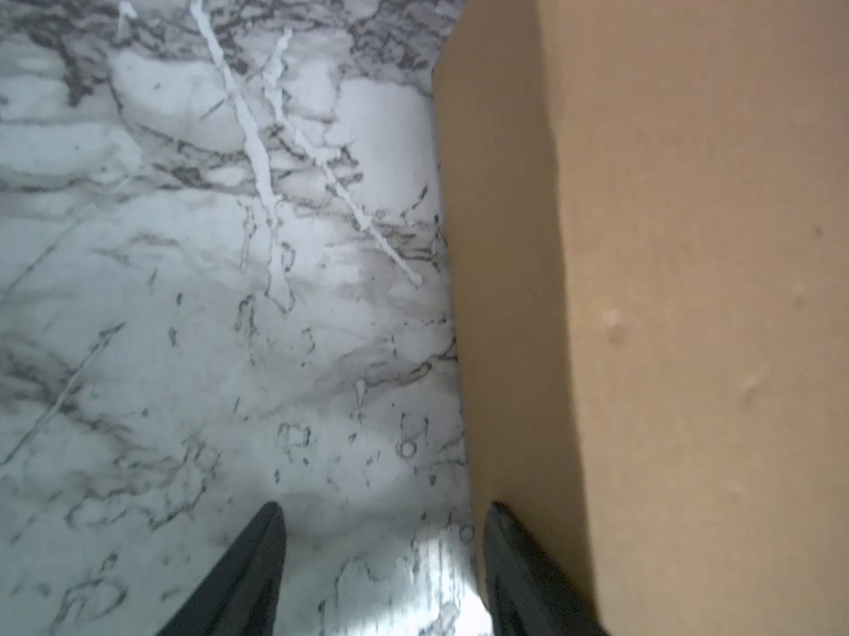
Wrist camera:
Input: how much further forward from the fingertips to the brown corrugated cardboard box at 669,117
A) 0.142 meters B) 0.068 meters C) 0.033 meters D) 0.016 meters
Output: D)
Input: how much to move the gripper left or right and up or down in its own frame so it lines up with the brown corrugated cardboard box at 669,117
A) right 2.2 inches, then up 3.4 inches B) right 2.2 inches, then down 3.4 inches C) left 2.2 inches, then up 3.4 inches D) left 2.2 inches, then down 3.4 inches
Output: A)
